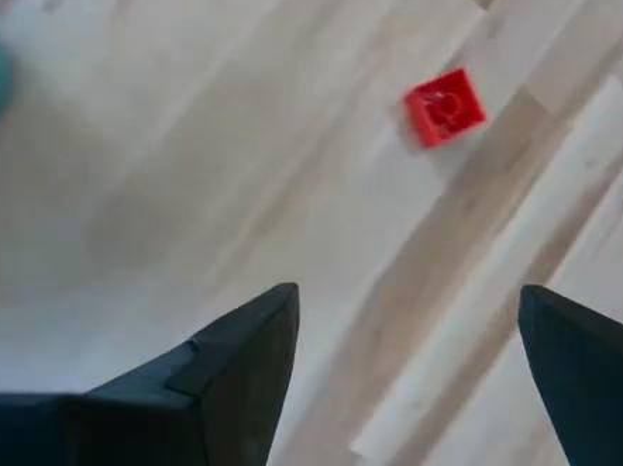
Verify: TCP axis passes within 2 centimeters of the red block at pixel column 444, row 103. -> no
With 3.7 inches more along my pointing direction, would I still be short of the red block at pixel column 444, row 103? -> yes
